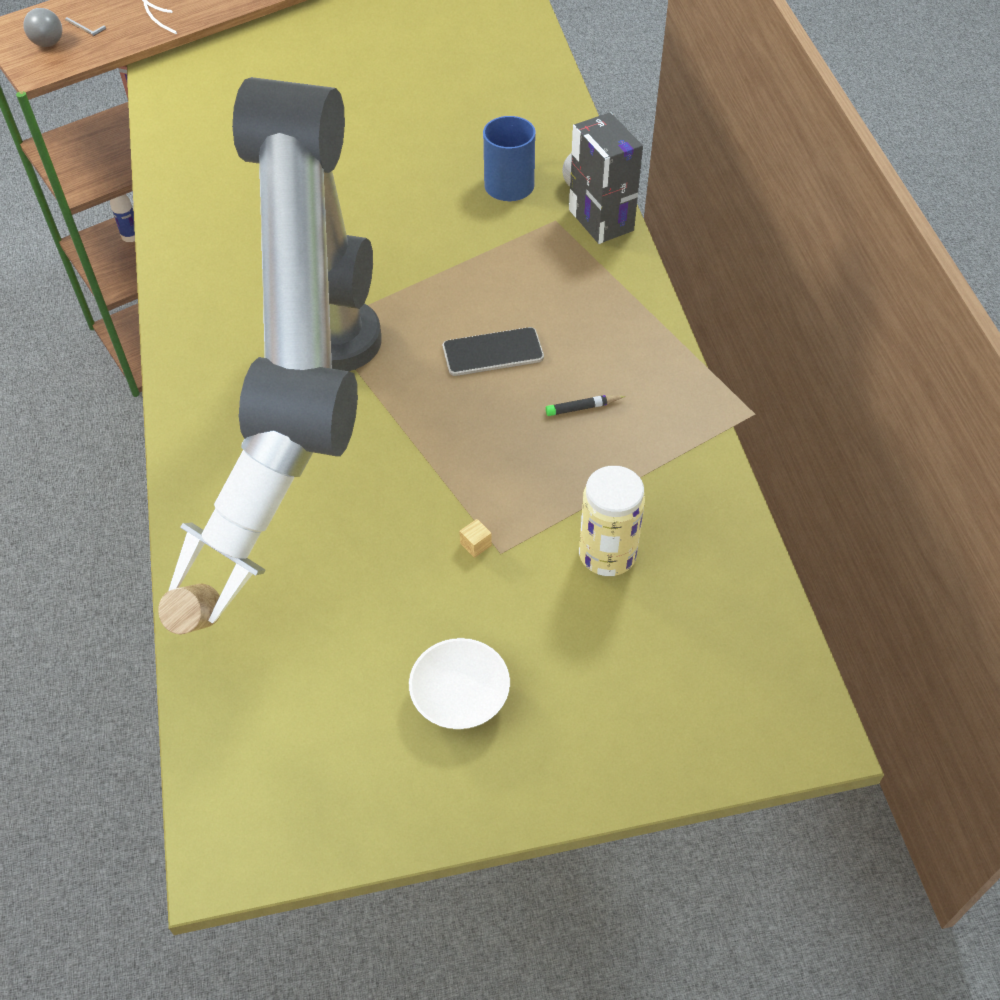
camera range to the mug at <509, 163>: 1.91 meters
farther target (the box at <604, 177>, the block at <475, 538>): the box
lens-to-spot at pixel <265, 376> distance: 1.31 meters
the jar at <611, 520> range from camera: 1.43 meters
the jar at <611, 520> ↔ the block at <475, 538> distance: 0.20 meters
